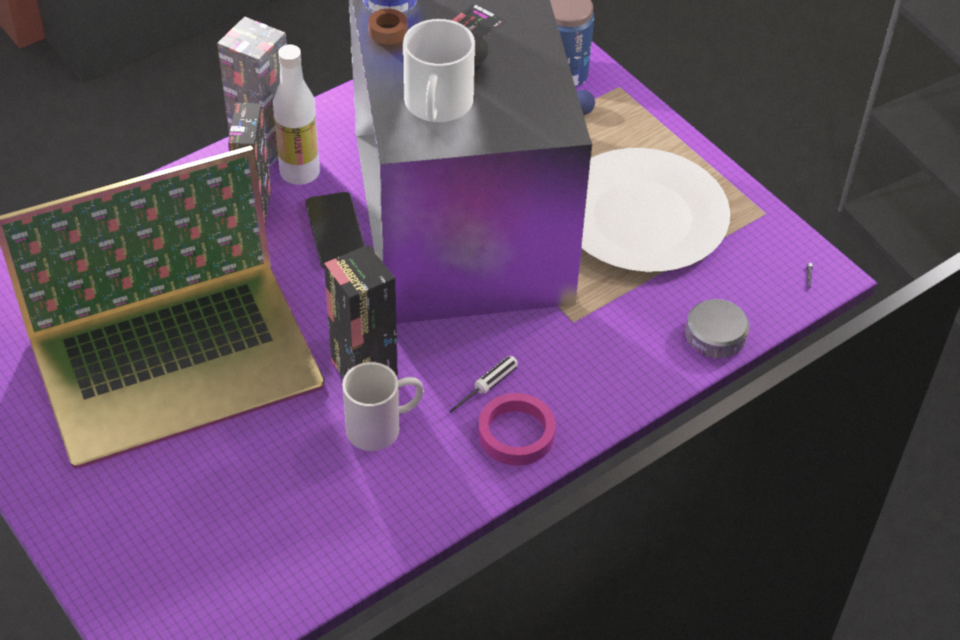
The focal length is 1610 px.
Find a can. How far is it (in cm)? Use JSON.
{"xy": [717, 328], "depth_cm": 219.9}
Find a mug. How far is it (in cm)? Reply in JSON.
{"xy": [438, 82], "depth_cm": 199.8}
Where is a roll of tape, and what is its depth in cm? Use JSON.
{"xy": [520, 405], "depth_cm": 213.3}
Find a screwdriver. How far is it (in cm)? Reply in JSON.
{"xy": [491, 378], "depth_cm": 215.3}
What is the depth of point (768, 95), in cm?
396.6
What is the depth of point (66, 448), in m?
2.075
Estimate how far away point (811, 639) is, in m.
2.821
